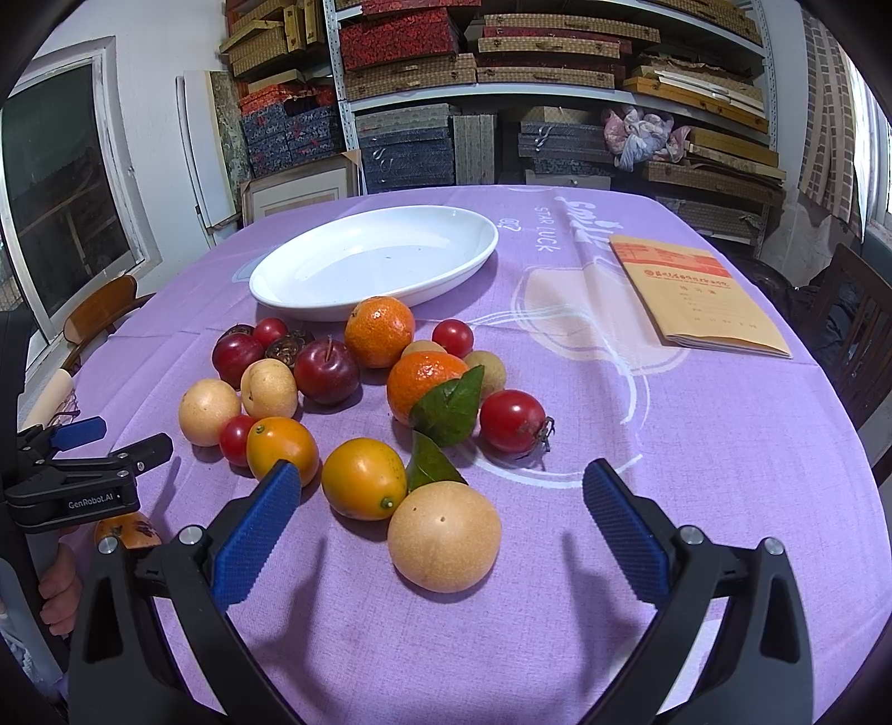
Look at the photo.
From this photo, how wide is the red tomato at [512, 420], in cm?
Close to 3.0 cm.
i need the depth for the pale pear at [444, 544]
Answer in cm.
Depth: 11.0 cm.
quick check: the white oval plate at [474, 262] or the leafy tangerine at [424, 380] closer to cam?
The leafy tangerine is nearer the lens.
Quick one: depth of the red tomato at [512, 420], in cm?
About 15.5 cm.
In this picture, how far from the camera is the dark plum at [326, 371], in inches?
The depth is 7.4 in.
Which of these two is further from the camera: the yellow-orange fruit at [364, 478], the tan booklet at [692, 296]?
The tan booklet lies farther out.
